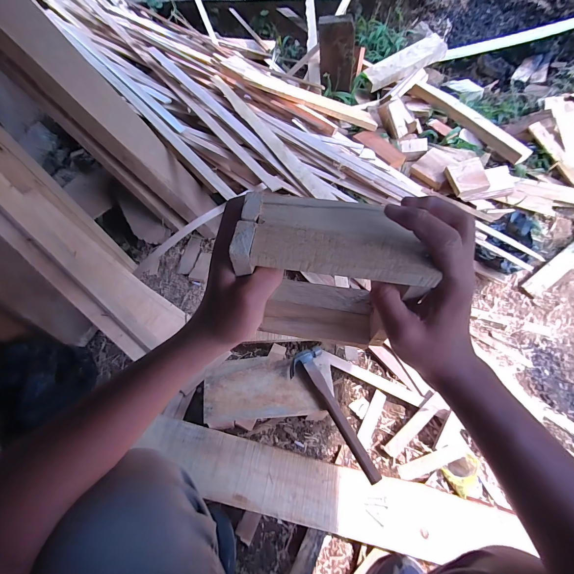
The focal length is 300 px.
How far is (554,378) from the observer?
0.781 m

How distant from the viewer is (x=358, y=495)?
62.0cm

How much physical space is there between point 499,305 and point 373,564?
720 millimetres

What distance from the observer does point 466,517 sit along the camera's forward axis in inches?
23.14

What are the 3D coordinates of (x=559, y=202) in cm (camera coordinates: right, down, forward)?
(87.3, -27.0, 97.4)

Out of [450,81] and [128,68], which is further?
[450,81]

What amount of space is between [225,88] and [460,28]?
109.7 cm

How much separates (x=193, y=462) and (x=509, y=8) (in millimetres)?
2018

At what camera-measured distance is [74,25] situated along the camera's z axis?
1.104 m

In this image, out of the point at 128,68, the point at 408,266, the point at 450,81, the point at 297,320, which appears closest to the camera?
the point at 408,266

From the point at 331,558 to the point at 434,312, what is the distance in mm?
613

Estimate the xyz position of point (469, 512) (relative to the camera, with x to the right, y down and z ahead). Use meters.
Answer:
(0.356, 0.441, 0.594)

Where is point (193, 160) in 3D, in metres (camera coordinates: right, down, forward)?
(-0.271, -0.366, 0.880)

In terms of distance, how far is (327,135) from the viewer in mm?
993

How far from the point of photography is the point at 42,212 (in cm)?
57.2

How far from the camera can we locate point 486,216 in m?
0.954

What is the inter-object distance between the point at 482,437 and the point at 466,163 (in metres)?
1.052

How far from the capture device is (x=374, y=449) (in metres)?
0.688

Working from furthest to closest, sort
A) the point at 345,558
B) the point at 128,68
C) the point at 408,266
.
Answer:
the point at 128,68
the point at 345,558
the point at 408,266

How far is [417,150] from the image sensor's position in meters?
1.094

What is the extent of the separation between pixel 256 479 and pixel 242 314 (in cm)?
54.2

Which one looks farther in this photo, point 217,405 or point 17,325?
point 17,325

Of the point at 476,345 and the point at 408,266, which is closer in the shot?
the point at 408,266
